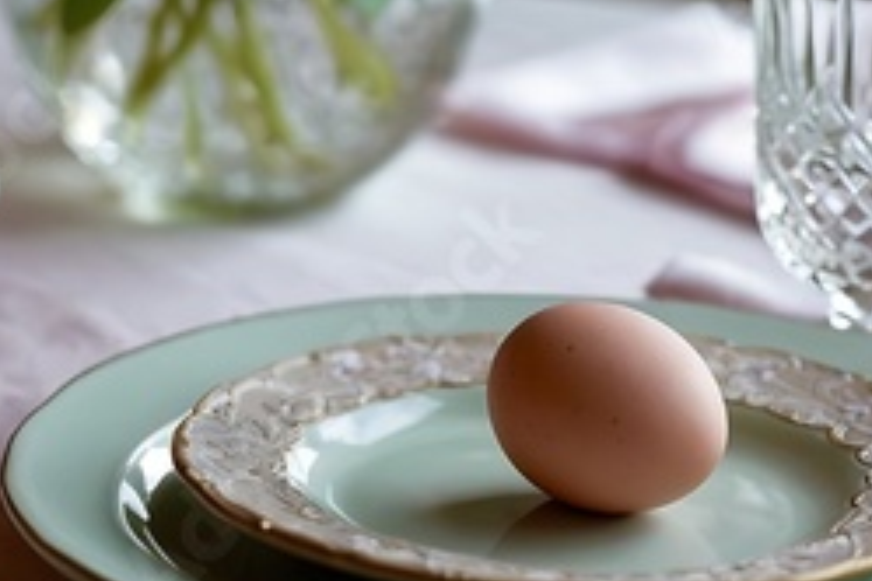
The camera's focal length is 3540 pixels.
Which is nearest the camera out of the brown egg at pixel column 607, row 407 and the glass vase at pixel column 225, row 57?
The brown egg
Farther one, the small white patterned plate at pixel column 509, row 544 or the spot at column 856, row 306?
The spot at column 856, row 306
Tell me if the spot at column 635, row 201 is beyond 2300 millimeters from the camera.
No
